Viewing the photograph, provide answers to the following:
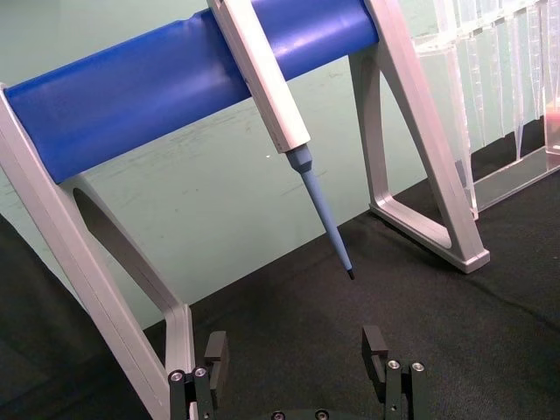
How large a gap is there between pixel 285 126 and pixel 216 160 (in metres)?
0.445

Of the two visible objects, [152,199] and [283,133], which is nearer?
[283,133]

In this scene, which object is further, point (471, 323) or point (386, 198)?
point (386, 198)

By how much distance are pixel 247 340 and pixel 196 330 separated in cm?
7.1

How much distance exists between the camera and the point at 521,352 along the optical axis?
0.228 m

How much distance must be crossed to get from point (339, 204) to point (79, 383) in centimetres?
57.8

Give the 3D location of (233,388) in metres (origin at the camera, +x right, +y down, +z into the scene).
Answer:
(-0.040, 0.152, 0.283)

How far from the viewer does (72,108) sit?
0.755 ft

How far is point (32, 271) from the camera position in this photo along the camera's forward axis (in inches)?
21.08

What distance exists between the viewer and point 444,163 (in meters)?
0.279

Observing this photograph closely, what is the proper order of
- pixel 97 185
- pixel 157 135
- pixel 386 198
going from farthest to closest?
pixel 97 185
pixel 386 198
pixel 157 135

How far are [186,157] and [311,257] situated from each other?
1.123 feet

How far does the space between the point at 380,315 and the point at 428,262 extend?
0.077m

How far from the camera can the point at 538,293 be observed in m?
0.259

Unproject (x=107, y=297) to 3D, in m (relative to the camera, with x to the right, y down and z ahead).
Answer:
(-0.119, 0.063, 0.233)

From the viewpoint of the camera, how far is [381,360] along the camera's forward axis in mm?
158

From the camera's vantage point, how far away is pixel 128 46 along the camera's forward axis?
23.6 centimetres

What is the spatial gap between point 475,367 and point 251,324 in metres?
0.196

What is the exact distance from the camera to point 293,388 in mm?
263

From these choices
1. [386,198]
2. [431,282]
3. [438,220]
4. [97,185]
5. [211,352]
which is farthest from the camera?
[97,185]

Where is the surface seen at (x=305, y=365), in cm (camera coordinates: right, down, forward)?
(2.0, 13.0, 27.7)

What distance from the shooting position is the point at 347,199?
2.580 feet

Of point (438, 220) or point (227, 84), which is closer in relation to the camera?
point (227, 84)
